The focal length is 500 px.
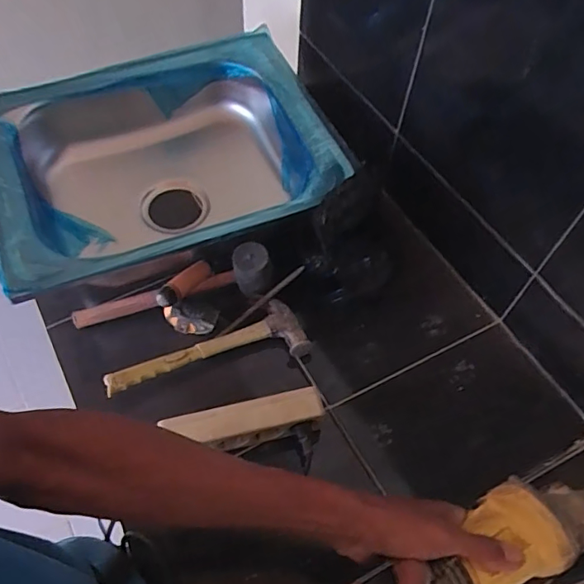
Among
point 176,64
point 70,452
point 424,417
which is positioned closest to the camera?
point 70,452

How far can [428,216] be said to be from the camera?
2.809 feet

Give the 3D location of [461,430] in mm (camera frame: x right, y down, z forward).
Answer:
(220, 186, 653)

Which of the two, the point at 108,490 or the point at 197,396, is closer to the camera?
the point at 108,490

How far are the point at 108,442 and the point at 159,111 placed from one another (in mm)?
773

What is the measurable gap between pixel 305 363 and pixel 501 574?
0.39 meters

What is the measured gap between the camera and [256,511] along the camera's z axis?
363mm

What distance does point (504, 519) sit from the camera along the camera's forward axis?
16.20 inches

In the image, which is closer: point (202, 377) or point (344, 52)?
point (202, 377)

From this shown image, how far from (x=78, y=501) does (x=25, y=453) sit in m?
0.06

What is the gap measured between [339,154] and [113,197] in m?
0.38

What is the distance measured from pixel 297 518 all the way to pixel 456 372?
40.2 centimetres

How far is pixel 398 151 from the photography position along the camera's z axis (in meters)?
0.84

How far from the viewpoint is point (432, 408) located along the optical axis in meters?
0.66

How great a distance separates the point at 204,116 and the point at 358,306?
482 millimetres

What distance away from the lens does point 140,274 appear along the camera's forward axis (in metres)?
0.71

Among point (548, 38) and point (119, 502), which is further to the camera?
point (548, 38)

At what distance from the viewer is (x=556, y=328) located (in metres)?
0.70

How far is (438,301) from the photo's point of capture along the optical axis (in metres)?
0.74

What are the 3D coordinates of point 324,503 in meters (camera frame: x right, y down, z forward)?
(0.025, 0.168, 0.378)

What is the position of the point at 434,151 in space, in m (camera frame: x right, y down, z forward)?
(0.208, -0.200, 0.796)

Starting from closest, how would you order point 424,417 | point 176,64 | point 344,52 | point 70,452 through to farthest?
point 70,452, point 424,417, point 176,64, point 344,52

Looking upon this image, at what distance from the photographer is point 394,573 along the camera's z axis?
368 mm
